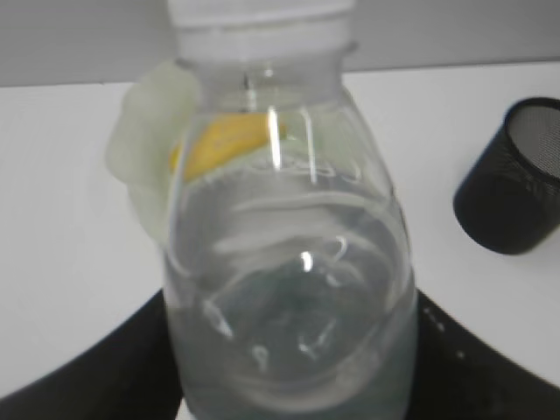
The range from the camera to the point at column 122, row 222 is 35.6 centimeters.
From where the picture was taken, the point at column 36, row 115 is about 41.2 centimeters away.
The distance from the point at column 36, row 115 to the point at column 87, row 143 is 6.2 centimeters.
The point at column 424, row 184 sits 40.1 centimeters from the camera.
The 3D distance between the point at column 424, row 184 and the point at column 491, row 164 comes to 7.8 centimeters.
